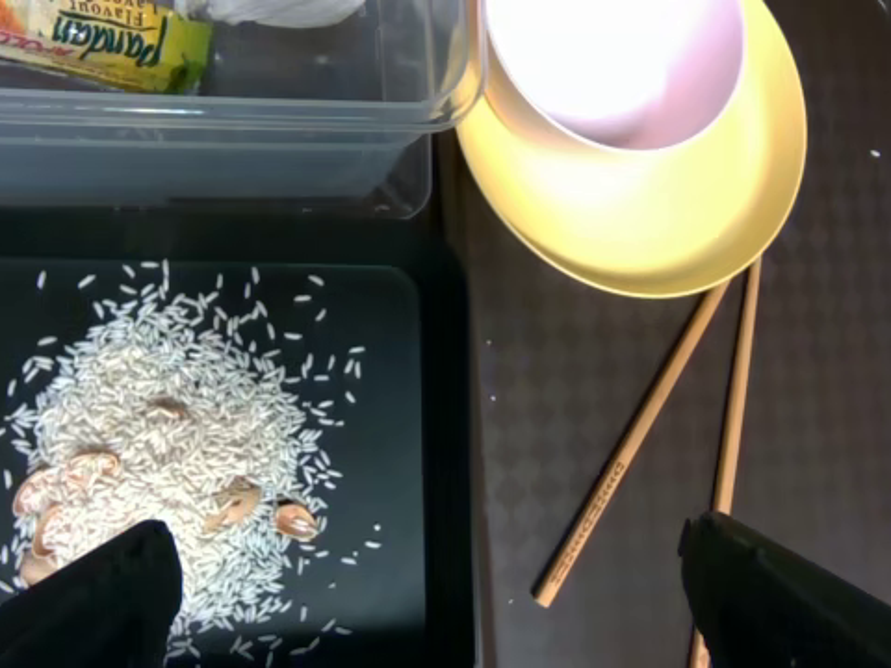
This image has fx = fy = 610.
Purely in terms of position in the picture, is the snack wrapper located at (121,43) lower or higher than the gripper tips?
higher
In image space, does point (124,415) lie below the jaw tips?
no
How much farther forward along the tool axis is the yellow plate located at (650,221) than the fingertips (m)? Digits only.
0.216
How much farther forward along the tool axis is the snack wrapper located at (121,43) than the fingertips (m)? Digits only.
0.188
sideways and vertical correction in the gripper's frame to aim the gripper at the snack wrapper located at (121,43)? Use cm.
left 11.9 and up 7.2
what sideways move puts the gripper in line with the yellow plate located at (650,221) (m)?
right 0.109
